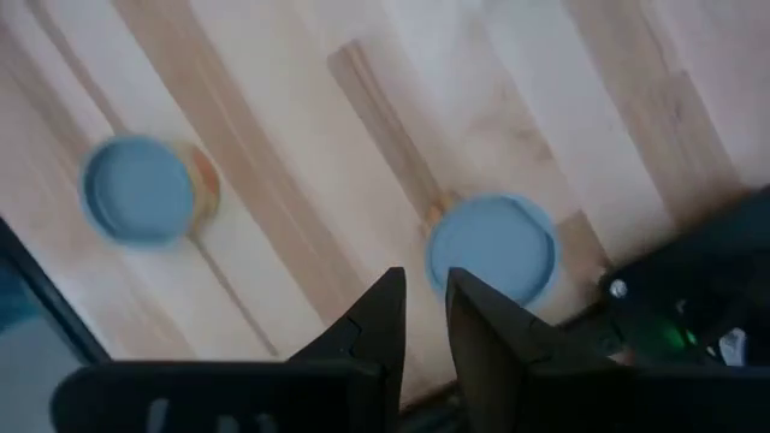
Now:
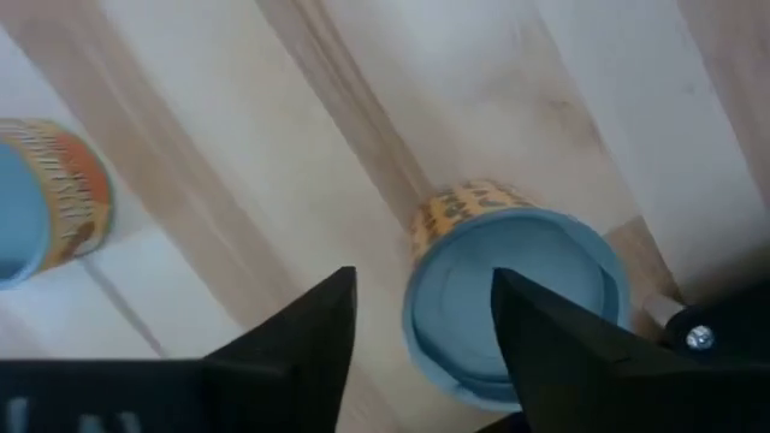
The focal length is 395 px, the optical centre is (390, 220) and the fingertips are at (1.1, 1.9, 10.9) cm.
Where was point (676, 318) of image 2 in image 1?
[604, 277]
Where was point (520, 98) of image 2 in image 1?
[499, 129]
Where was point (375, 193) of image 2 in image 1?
[402, 194]
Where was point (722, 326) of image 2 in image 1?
[632, 280]
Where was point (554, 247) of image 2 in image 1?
[515, 218]
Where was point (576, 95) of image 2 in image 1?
[536, 128]
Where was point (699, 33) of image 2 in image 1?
[613, 93]
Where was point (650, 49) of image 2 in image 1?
[582, 102]
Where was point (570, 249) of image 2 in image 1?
[525, 220]
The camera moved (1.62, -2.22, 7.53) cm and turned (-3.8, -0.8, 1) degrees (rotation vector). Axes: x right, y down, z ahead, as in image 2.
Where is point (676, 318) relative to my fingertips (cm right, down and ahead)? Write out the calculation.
Match in image 1: (604, 277)
Lens distortion: small
Corrected for the turn = (604, 277) rotated by (3.8, 0.8, -1) degrees = (610, 247)
Parallax in y = 247 - 318 = -71 px
Pixels from centre = 247 - 220 = 27 px
Depth = (focal length * move down - pixels from centre * move ahead) / parallax = (395 * (-2.22) - 27 * 7.53) / (-71) = (-876.9 - 203.31) / (-71) = -1080.21 / (-71) = 15.2 cm
Right of the camera ≈ 11.2 cm
Down from the camera ≈ 3.8 cm
From the fingertips = (right, down, depth) - fingertips = (11.2, 3.8, 15.2) - (1.1, 1.9, 10.9) = (10.1, 1.9, 4.3) cm
If I closed now, would that point be between the fingertips? no
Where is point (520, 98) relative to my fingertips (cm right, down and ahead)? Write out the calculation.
Match in image 1: (499, 129)
Lens distortion: small
Corrected for the turn = (499, 129) rotated by (3.8, 0.8, -1) degrees = (505, 99)
Parallax in x = 505 - 520 = -15 px
Pixels from centre = 505 - 390 = 115 px
Depth = (focal length * move right - pixels from centre * move ahead) / parallax = (395 * 1.62 - 115 * 7.53) / (-15) = (639.9 - 865.95) / (-15) = -226.05 / (-15) = 15.1 cm
Right of the camera = (x - centre x) * depth / focal length = (520 - 390) * 15.1 / 395 = 5.0 cm
Down from the camera = (y - centre y) * depth / focal length = (98 - 220) * 15.1 / 395 = -4.7 cm
From the fingertips = (right, down, depth) - fingertips = (5.0, -4.7, 15.1) - (1.1, 1.9, 10.9) = (3.9, -6.6, 4.2) cm
If I closed now, would that point be between the fingertips? no
